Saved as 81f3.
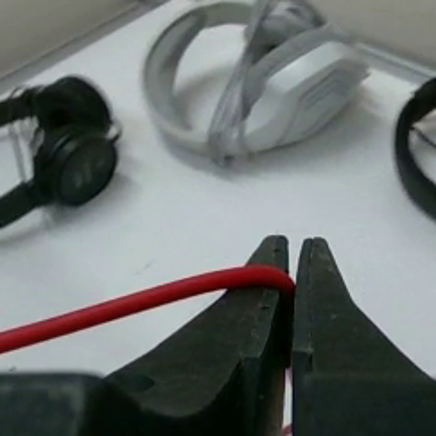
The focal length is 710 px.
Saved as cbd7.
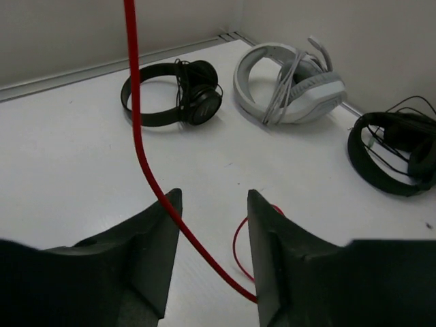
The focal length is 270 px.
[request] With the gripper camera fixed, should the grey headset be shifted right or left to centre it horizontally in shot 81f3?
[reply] Left.
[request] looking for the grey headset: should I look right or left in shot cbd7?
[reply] Right.
